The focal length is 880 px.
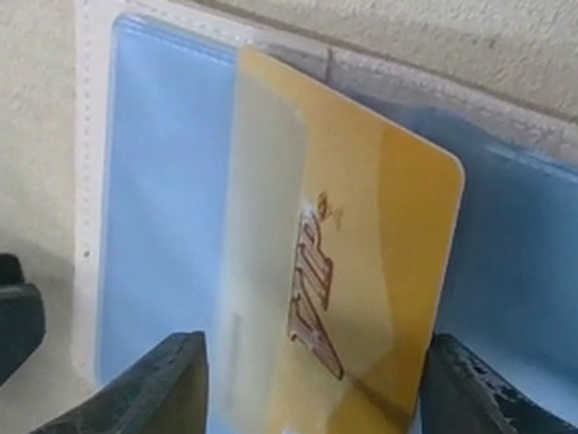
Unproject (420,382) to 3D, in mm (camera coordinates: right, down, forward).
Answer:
(21, 26, 140)

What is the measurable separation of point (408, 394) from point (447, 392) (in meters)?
0.028

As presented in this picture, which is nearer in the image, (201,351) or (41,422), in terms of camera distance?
(201,351)

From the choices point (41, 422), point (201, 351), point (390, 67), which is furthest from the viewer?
point (41, 422)

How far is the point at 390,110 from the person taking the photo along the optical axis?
0.159 m

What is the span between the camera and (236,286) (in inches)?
7.13

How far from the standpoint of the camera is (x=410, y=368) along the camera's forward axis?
143 millimetres

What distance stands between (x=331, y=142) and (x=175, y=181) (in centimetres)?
5.1

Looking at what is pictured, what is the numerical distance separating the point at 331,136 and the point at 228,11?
0.039 metres

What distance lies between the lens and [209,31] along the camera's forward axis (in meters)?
0.173

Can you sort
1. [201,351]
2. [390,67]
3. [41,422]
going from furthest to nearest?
[41,422] → [390,67] → [201,351]

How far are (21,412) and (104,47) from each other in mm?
118

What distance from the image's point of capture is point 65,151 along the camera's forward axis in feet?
0.673

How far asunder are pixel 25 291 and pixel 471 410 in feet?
0.419

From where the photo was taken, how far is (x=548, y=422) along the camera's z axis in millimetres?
99

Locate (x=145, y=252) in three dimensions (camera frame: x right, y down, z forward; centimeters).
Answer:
(-3.2, 0.8, 20.2)

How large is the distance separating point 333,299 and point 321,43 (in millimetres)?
47

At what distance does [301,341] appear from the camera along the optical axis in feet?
0.546

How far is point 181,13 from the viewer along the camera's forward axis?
175 millimetres

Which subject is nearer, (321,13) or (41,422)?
(321,13)

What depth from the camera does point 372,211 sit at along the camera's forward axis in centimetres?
14.2

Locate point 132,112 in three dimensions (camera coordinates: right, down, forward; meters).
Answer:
(-0.033, -0.022, 0.189)
